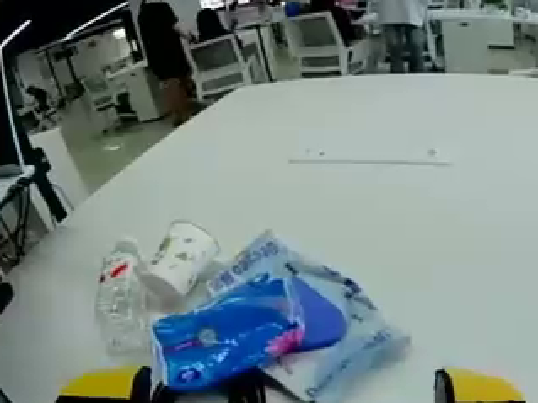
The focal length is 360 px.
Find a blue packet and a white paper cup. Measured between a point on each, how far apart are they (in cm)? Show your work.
Blue packet: pixel (216, 341), depth ≈ 30.2 cm
White paper cup: pixel (188, 252), depth ≈ 39.6 cm
Difference in the image plane ≈ 8.8 cm
Depth difference = 39.6 - 30.2 = 9.4 cm
Total distance = √(difference in the image plane² + depth difference²) = √(8.8² + 9.4²) = 12.9 cm
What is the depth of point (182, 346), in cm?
29.9
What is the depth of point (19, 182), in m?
0.512
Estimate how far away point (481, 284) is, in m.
0.326
